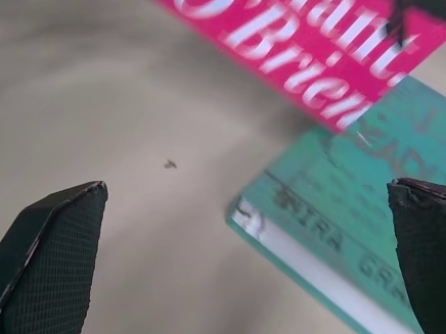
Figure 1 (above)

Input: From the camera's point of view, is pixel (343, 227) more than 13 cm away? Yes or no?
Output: Yes.
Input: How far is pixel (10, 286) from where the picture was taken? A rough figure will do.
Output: 6 cm.
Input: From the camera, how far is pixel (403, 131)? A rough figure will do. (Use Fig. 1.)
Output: 33 cm.
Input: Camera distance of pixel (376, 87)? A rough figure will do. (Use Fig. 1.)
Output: 25 cm.
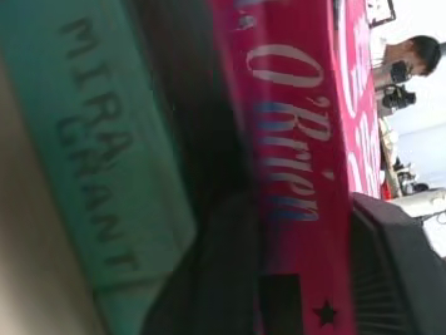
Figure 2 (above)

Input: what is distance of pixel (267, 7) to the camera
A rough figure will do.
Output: 8 cm.
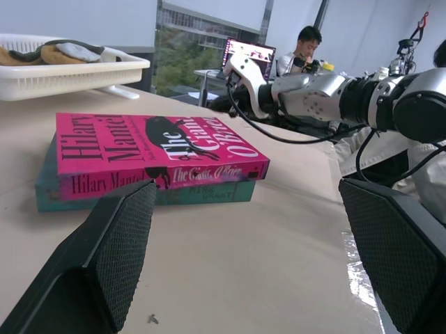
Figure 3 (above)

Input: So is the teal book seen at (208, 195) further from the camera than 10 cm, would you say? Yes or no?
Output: Yes.
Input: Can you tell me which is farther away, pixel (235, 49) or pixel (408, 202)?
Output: Pixel (235, 49).
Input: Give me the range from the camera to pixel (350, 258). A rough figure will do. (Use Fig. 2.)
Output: 9 cm.
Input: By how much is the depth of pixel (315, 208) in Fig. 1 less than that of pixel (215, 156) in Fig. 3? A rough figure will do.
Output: 6 cm.
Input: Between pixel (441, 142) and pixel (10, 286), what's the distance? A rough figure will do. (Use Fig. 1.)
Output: 35 cm.
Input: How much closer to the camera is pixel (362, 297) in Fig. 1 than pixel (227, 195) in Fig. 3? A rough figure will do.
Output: 11 cm.
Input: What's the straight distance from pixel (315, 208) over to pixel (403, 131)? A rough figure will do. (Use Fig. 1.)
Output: 13 cm.
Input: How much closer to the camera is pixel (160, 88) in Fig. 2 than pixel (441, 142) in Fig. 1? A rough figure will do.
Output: 23 cm.
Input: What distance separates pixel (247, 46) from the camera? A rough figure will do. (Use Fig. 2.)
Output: 9 cm.
